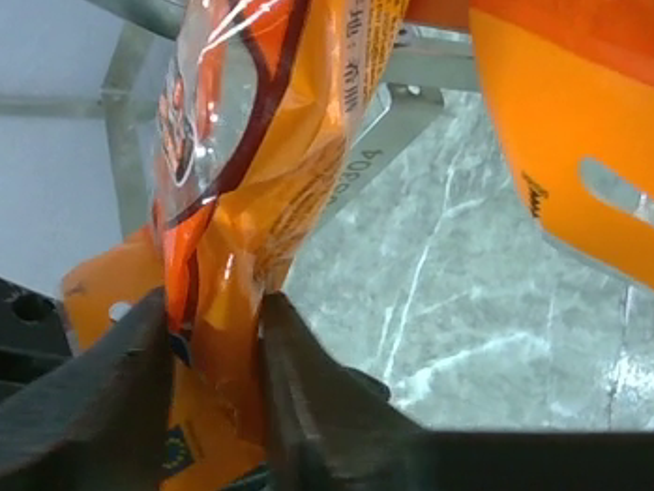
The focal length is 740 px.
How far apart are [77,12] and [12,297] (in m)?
0.592

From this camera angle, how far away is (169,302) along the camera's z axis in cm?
13.2

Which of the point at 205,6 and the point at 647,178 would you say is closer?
the point at 647,178

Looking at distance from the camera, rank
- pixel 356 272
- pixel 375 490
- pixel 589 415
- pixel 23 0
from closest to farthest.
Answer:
1. pixel 375 490
2. pixel 589 415
3. pixel 356 272
4. pixel 23 0

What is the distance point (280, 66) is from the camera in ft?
0.341

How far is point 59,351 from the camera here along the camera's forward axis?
16.1cm

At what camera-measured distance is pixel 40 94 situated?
68.1 centimetres

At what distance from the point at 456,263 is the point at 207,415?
10.30 inches

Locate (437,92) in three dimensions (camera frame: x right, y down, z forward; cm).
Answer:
(4.7, -6.6, 32.3)

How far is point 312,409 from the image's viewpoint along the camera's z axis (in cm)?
8.7

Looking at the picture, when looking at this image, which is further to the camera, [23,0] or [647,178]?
[23,0]

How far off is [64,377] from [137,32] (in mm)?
642

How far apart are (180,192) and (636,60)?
0.249 feet

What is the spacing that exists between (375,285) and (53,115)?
1.345ft

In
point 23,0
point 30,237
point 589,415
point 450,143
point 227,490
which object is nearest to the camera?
point 227,490

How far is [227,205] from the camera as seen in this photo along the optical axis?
118 mm

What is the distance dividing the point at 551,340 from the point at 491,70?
27.5 cm

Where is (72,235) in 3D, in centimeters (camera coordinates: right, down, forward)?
(-25.8, -1.0, 72.3)

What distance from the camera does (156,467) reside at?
121mm

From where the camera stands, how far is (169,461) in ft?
0.493

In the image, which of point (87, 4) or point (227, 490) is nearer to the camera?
point (227, 490)

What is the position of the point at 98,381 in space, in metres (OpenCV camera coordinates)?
(-0.030, 0.018, 0.094)

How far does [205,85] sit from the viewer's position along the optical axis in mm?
111
